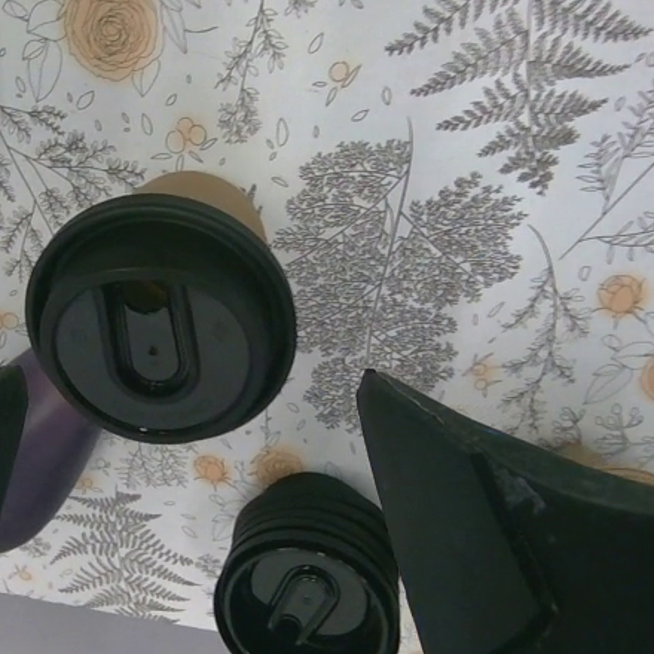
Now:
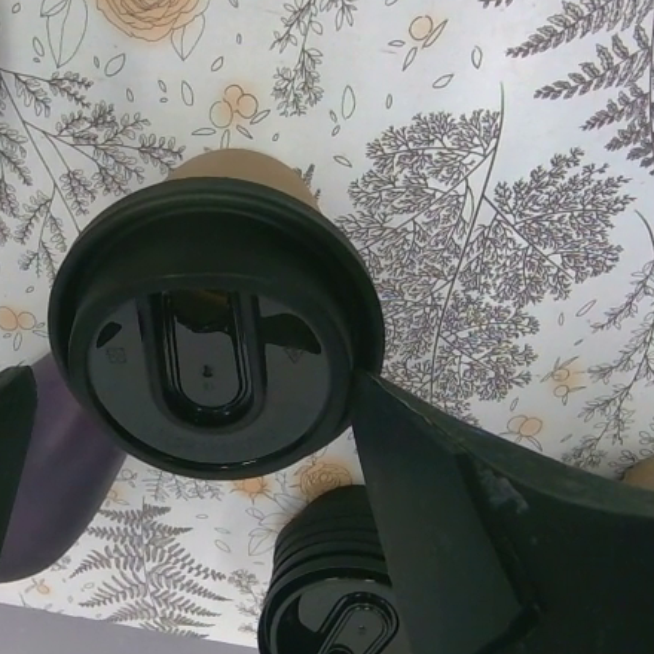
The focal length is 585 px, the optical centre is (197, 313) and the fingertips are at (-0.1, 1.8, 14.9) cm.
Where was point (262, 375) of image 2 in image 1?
[196, 354]
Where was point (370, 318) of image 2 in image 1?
[284, 311]
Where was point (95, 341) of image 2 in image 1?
[61, 324]
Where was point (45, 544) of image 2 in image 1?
[23, 517]
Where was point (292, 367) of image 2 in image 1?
[218, 347]
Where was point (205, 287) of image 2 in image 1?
[147, 278]
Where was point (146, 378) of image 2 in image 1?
[103, 356]
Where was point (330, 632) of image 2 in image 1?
[279, 603]
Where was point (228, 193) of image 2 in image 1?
[169, 207]
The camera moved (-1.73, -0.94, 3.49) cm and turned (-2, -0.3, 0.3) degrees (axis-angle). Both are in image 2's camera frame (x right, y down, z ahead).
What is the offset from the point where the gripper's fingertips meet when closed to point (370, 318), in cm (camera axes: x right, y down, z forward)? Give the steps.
In image 1: (284, 311)
Lens distortion: small
Without the rotation = (284, 311) rotated by (2, 0.3, -0.3) degrees = (287, 290)
Disparity in x = 287 − 370 = -83 px
Pixels from centre = 287 − 197 = 90 px
Depth = (focal length × move right − pixels from centre × move ahead) ÷ disparity = (585 × (-1.73) − 90 × 3.49) ÷ (-83) = (-1012.05 − 314.1) ÷ (-83) = -1326.15 ÷ (-83) = 16.0 cm
Right of the camera = (x − centre x) × depth ÷ focal length = (370 − 197) × 16.0 ÷ 585 = 4.7 cm
Down from the camera = (y − centre y) × depth ÷ focal length = (318 − 313) × 16.0 ÷ 585 = 0.1 cm
From the fingertips = (right, down, depth) − fingertips = (4.7, 0.1, 16.0) − (-0.1, 1.8, 14.9) = (4.8, -1.7, 1.1) cm
Between the fingers? no
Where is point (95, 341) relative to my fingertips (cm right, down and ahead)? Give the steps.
In image 1: (61, 324)
Lens distortion: small
Without the rotation = (61, 324) rotated by (2, 0.3, -0.3) degrees = (64, 304)
Disparity in y = 304 − 341 = -37 px
Pixels from centre = 304 − 313 = -9 px
Depth = (focal length × move down − pixels from centre × move ahead) ÷ disparity = (585 × (-0.94) − (-9) × 3.49) ÷ (-37) = (-549.9 − (-31.41)) ÷ (-37) = -518.49 ÷ (-37) = 14.0 cm
Right of the camera = (x − centre x) × depth ÷ focal length = (95 − 197) × 14.0 ÷ 585 = -2.4 cm
Down from the camera = (y − centre y) × depth ÷ focal length = (341 − 313) × 14.0 ÷ 585 = 0.7 cm
From the fingertips = (right, down, depth) − fingertips = (-2.4, 0.7, 14.0) − (-0.1, 1.8, 14.9) = (-2.3, -1.1, -0.9) cm
Between the fingers? maybe
